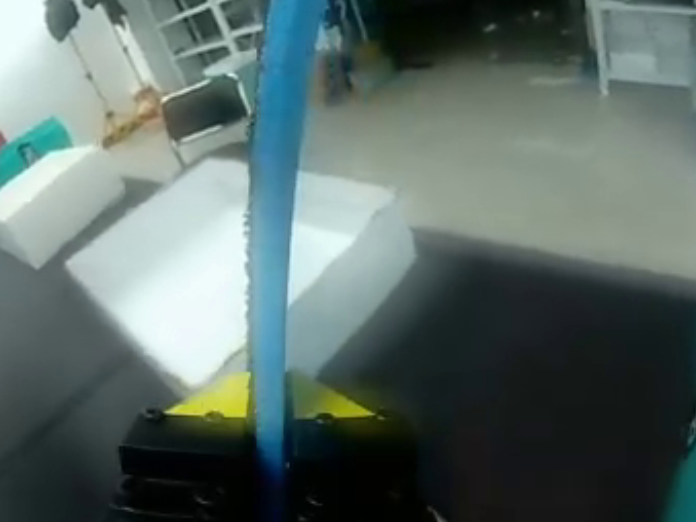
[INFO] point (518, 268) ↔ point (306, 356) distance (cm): 24
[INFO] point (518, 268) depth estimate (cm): 45
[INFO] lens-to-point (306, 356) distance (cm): 40
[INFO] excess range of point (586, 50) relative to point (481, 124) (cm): 39
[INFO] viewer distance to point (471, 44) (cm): 341
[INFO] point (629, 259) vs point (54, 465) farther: point (629, 259)
